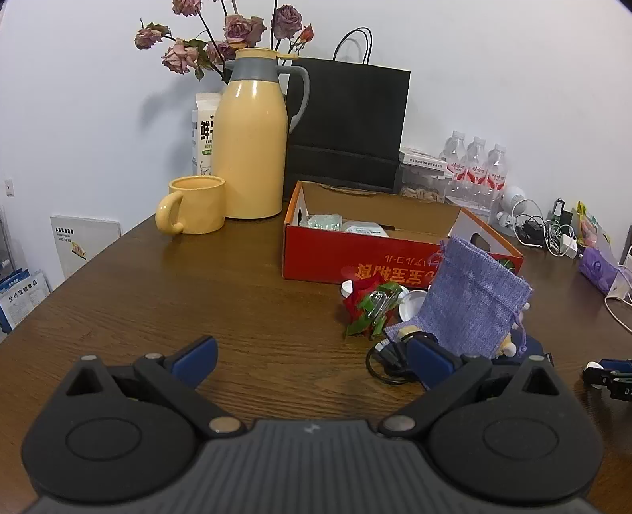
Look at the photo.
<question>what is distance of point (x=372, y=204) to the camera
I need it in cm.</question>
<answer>about 54.7 centimeters</answer>
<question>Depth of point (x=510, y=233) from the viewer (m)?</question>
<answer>about 0.689 meters</answer>
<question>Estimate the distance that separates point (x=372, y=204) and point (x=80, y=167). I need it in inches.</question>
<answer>about 38.0 inches</answer>
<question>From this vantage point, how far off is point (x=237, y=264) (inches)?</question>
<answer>about 15.1 inches</answer>
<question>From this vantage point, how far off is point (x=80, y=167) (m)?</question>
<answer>about 0.758 meters</answer>
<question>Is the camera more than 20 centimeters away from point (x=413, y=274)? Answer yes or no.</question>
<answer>yes</answer>
